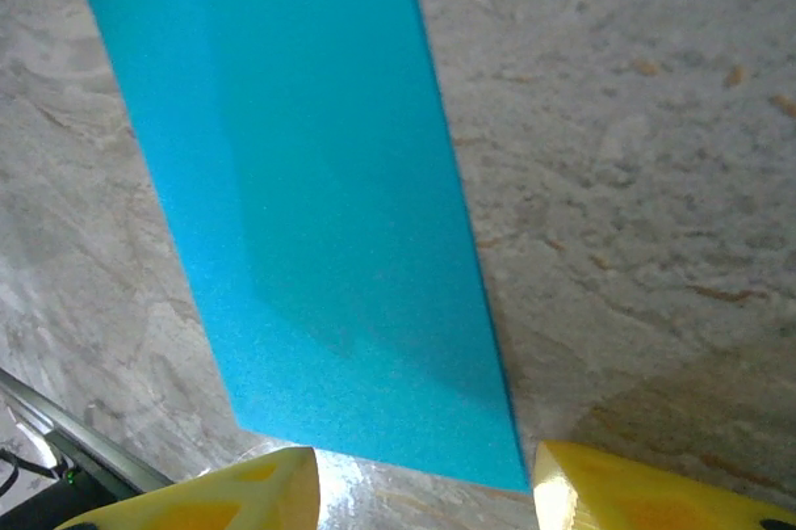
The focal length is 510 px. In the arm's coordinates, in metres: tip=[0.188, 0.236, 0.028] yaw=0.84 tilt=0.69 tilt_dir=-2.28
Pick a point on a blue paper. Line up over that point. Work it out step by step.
Blue paper: pixel (276, 78)
Going straight down, the gripper lands at: (472, 425)
Error right in the image: about -0.045 m
Error up in the image: about 0.063 m
Image right, in the arm's axes = (cos(yaw), sin(yaw)) = (cos(0.84), sin(0.84)) = (0.667, 0.745)
Image up, in the arm's axes = (-sin(yaw), cos(yaw)) = (-0.745, 0.667)
Move = error right * image right + error up * image up = -0.045 * (0.667, 0.745) + 0.063 * (-0.745, 0.667) = (-0.077, 0.008) m
Target = tip + move = (0.188, 0.236) + (-0.077, 0.008) = (0.111, 0.244) m
Distance to move = sqrt((-0.077)^2 + 0.008^2) = 0.077 m
Lined up before the move (within 0.02 m)? 0.077 >= 0.02, so no
